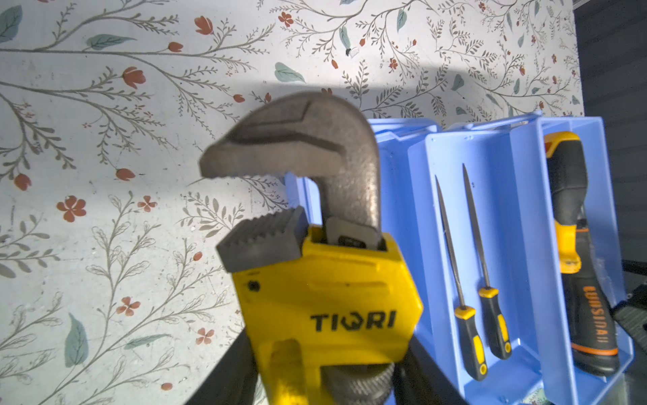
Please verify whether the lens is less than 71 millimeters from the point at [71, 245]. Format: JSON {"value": false}
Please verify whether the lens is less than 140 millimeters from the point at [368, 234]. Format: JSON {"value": true}
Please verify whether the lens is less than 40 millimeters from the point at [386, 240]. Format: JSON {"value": false}
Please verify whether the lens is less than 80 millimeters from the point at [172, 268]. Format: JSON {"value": false}
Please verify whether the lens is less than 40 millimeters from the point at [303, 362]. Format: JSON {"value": false}
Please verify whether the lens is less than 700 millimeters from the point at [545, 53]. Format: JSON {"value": true}
